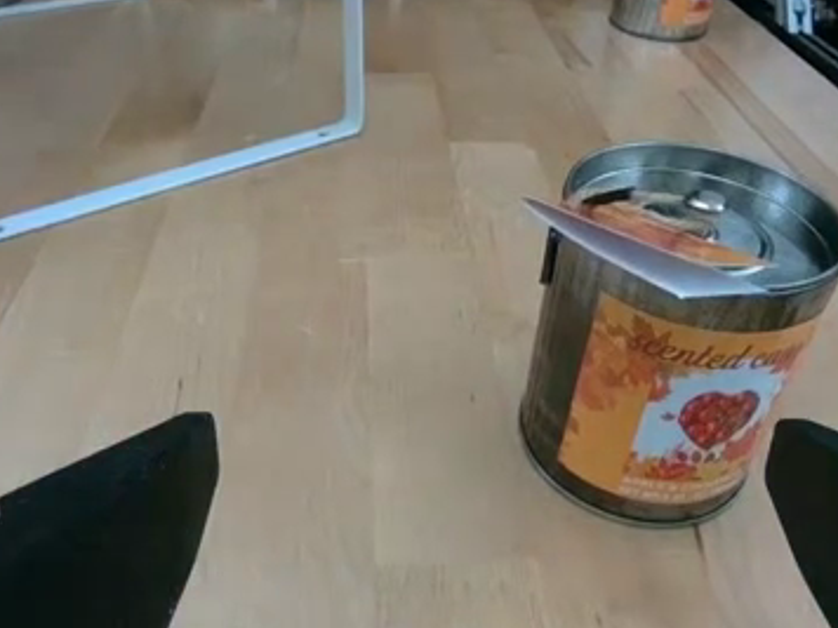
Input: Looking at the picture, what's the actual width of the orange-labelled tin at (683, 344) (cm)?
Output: 7.0
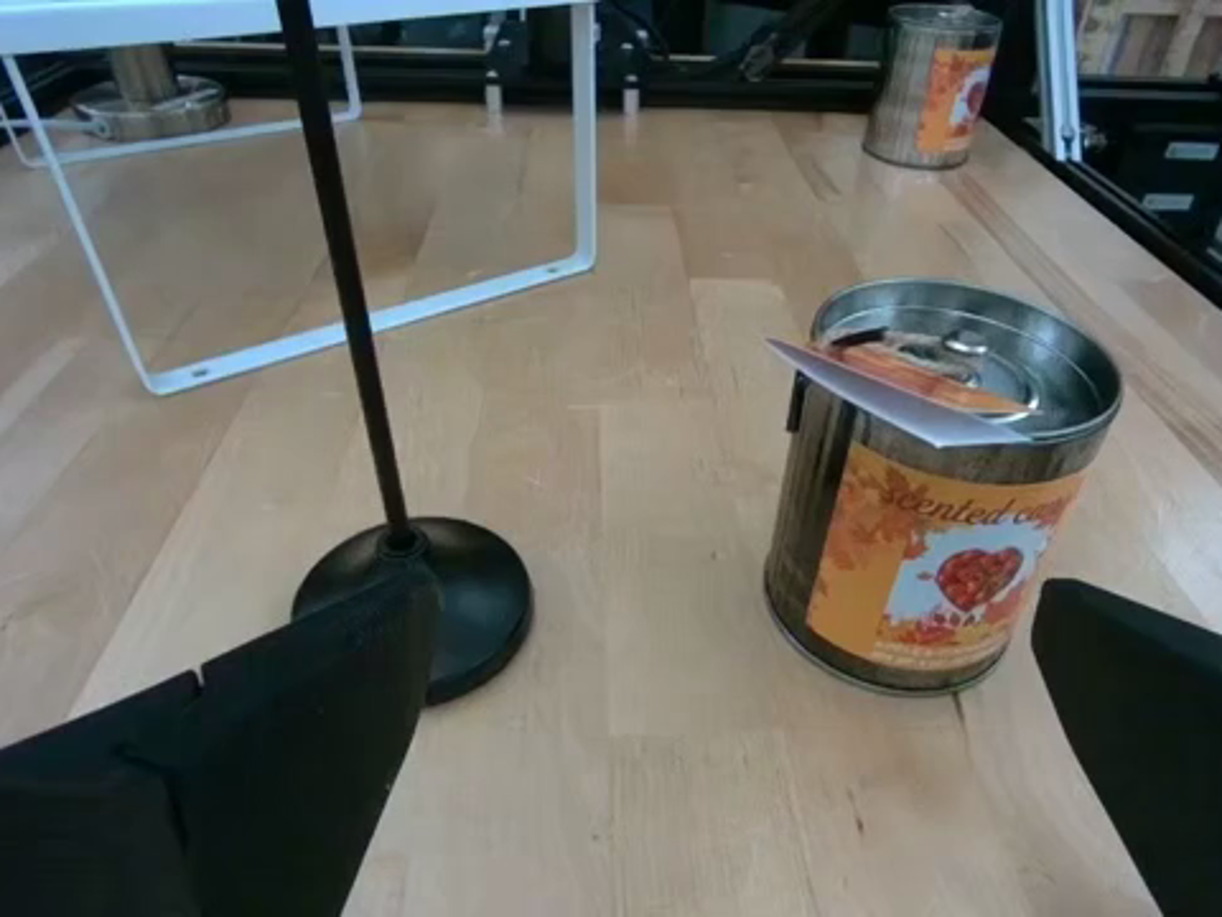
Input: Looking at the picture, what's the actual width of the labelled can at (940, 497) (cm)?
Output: 7.0
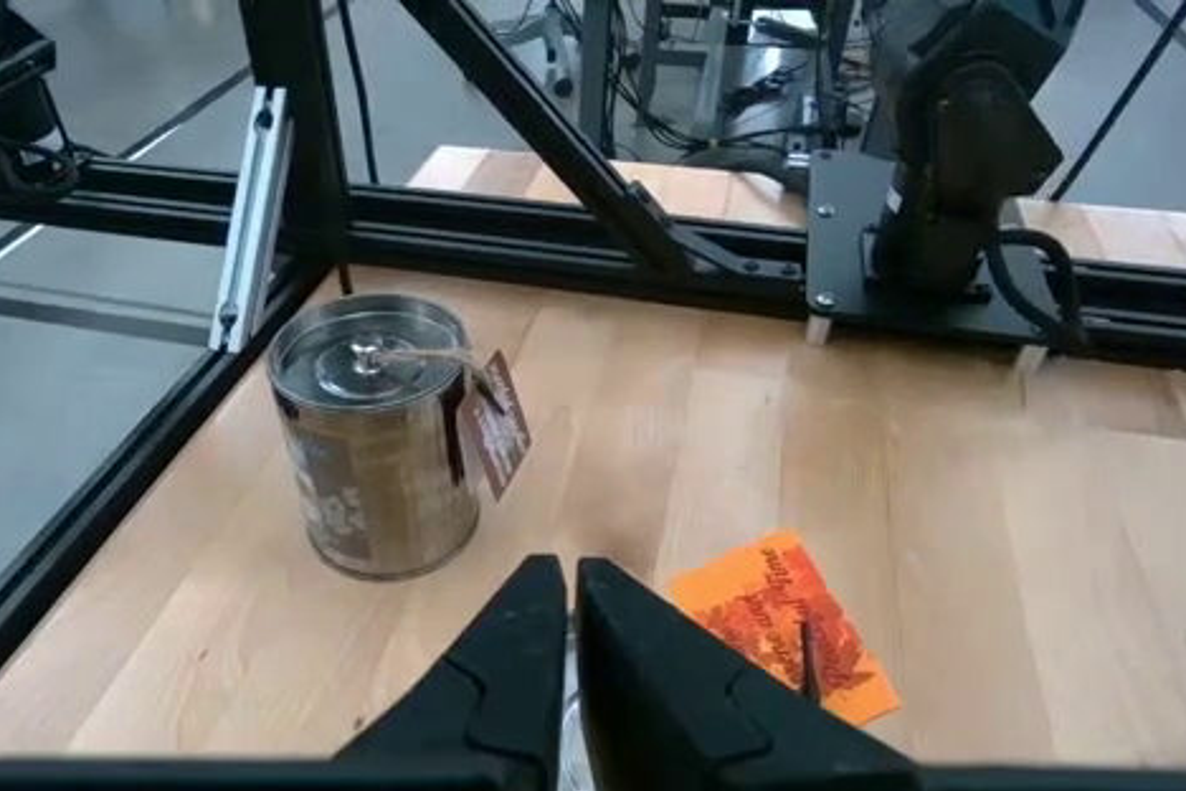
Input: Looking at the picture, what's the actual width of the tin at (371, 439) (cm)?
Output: 8.8
